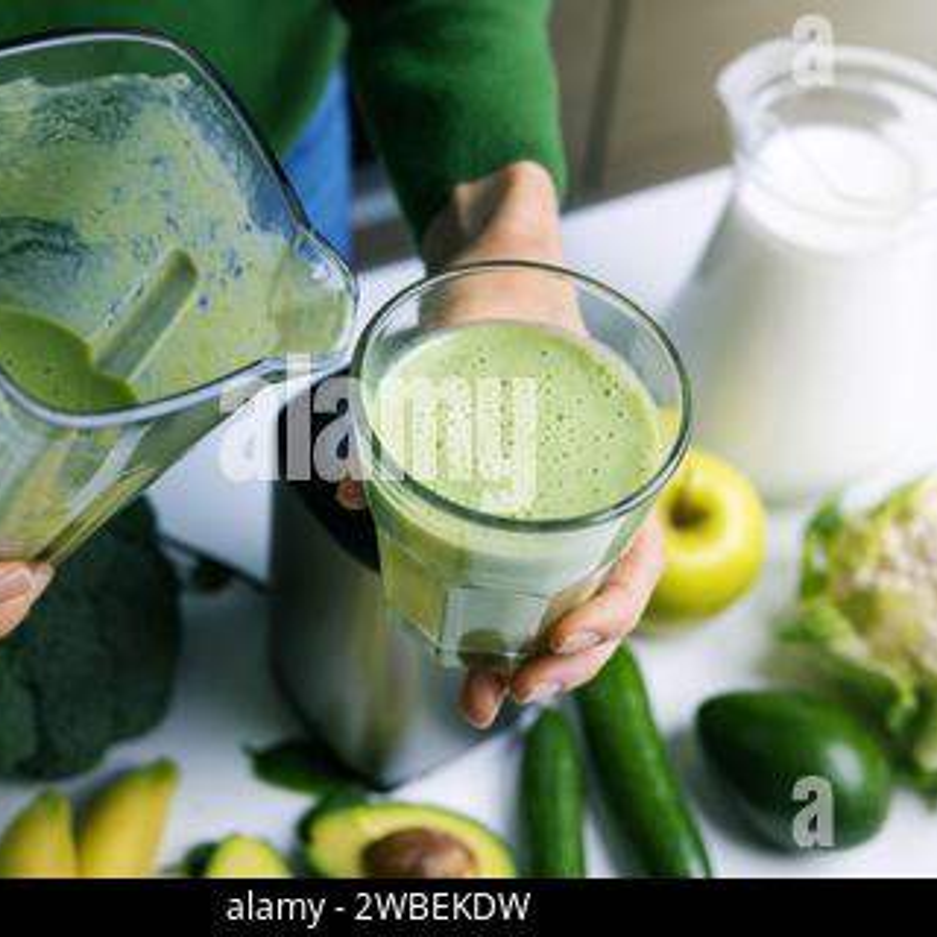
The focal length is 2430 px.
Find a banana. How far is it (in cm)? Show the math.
Location: (127, 824)
Edges: (95, 876), (165, 759)
Span in pixels = sqrt((165 - 95)^2 + (876 - 759)^2) = 136 px
True span ≈ 6.4 cm
Depth = focal length * true span / span in pixels = 2430 * 6.4 / 136 = 114.4 cm
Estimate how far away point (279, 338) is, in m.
0.897
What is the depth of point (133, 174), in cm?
92.1
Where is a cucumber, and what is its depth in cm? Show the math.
Location: (639, 774)
Edges: (601, 672), (677, 876)
Span in pixels = sqrt((677 - 601)^2 + (876 - 672)^2) = 218 px
True span ≈ 10.5 cm
Depth = focal length * true span / span in pixels = 2430 * 10.5 / 218 = 117.0 cm
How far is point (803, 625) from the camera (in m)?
1.225
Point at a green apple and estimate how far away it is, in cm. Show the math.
Location: (707, 537)
Edges: (695, 616), (718, 458)
Span in pixels = sqrt((718 - 695)^2 + (616 - 458)^2) = 160 px
True span ≈ 8.0 cm
Depth = focal length * true span / span in pixels = 2430 * 8.0 / 160 = 121.5 cm
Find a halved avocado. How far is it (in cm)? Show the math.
Location: (402, 844)
Edges: (305, 835), (513, 859)
Span in pixels = sqrt((513 - 305)^2 + (859 - 835)^2) = 209 px
True span ≈ 9.8 cm
Depth = focal length * true span / span in pixels = 2430 * 9.8 / 209 = 113.9 cm
